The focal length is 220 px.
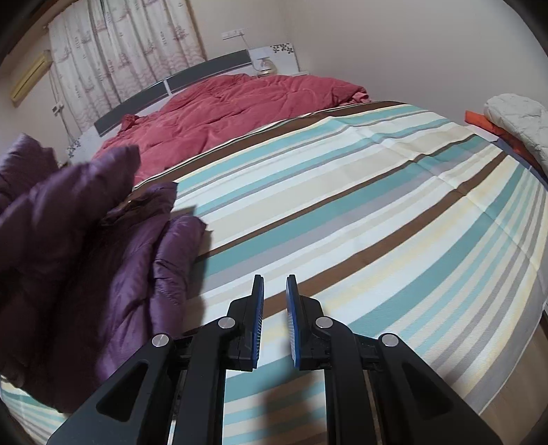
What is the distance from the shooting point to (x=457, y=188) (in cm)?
19.6

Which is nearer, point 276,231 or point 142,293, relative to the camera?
point 142,293

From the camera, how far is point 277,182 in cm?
27.7

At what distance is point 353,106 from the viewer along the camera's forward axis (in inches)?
18.13

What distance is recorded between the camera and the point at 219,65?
1.75 meters

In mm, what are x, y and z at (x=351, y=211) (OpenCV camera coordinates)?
(79, -11, 211)

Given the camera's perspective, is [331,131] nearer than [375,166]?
No

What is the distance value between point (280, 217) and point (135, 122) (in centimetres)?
208.9

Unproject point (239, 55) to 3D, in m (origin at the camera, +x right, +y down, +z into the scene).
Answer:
(-0.370, -1.776, 1.750)

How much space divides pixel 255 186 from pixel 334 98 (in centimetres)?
55.1

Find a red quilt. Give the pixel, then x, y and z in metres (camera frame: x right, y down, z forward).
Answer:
[240, 104], at (-0.134, -0.471, 0.761)

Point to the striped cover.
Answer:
(379, 192)

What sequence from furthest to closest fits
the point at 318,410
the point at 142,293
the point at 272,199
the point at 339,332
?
the point at 272,199 → the point at 142,293 → the point at 318,410 → the point at 339,332

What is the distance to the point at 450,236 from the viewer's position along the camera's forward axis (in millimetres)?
155

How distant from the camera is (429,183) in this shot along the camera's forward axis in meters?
0.21

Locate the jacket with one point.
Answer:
(101,247)

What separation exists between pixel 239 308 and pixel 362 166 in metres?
0.25

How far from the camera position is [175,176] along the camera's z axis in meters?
0.38

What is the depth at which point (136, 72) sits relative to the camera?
1.47m

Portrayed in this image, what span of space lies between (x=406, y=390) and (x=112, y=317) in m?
0.19
